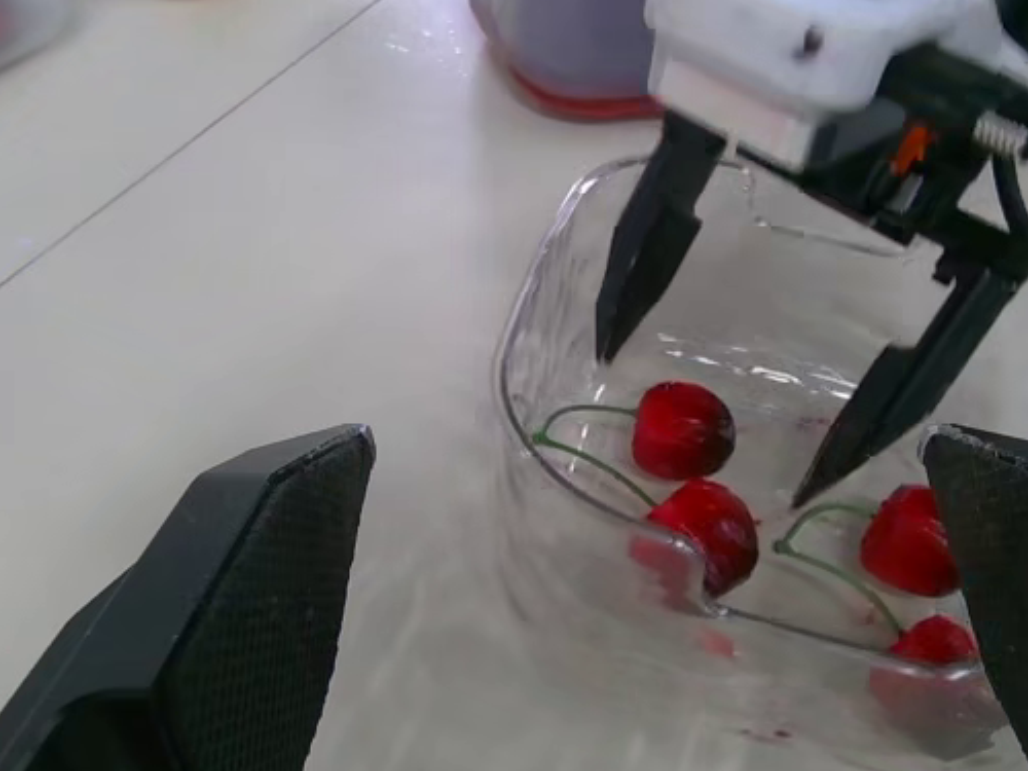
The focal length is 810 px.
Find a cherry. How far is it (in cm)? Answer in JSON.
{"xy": [685, 422], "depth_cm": 22.9}
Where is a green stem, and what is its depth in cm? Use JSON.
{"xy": [782, 545], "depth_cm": 23.3}
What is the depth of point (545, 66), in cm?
37.0
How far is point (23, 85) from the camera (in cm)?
36.2
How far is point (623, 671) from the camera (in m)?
0.20
